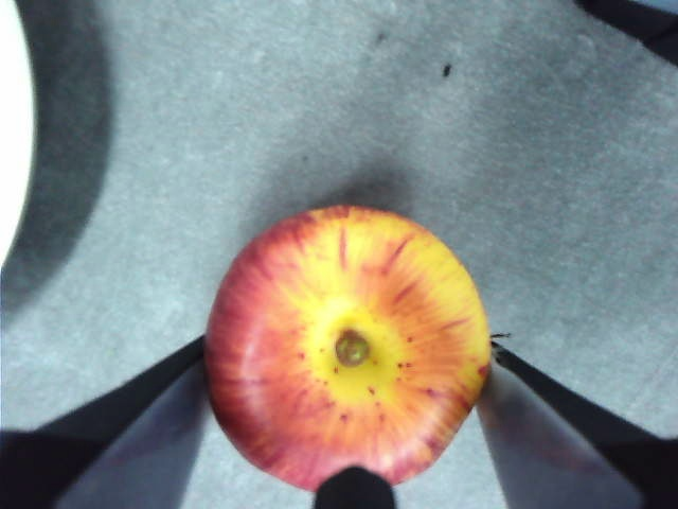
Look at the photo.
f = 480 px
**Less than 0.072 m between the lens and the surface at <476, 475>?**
no

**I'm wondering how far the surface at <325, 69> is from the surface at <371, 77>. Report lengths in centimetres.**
1.5 cm

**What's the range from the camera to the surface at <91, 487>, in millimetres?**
73 mm

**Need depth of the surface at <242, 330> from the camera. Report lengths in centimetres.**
9.9 cm

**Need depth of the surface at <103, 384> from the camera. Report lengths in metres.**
0.164 m

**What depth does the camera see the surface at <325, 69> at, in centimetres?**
15.9 cm

